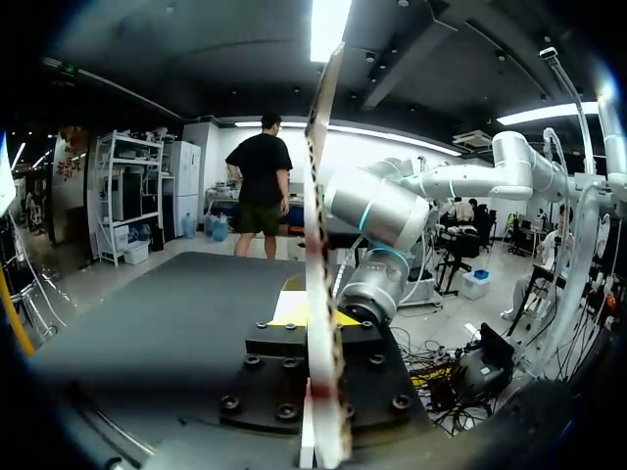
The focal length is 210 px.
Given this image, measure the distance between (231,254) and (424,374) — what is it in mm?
2901

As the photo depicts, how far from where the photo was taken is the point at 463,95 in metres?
2.697

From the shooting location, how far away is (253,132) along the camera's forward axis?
470.7cm

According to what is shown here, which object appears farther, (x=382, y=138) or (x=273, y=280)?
(x=382, y=138)

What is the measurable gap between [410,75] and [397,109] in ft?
5.429

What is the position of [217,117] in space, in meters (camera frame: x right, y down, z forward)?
(-2.412, -2.746, 4.132)

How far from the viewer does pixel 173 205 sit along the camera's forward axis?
3282 millimetres

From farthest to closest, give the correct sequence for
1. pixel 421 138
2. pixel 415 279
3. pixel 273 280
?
pixel 421 138, pixel 415 279, pixel 273 280

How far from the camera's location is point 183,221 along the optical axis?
3481mm

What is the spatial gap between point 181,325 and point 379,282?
37.6 centimetres

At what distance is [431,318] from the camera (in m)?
1.576

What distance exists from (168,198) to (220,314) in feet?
12.664

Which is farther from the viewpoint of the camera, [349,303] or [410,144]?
[410,144]

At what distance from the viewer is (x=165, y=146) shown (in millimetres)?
3094

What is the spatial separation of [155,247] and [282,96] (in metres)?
4.190

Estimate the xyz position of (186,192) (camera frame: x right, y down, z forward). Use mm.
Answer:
(-2623, -762, 3591)

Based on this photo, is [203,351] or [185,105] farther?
[185,105]

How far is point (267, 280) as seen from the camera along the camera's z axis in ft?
1.859

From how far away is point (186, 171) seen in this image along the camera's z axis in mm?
3497

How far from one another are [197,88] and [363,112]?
393.4 cm

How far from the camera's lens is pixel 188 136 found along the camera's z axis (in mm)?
4004

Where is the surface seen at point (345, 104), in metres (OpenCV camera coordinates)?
(0.719, -3.007, 4.272)

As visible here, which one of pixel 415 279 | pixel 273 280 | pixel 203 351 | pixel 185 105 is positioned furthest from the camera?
pixel 185 105
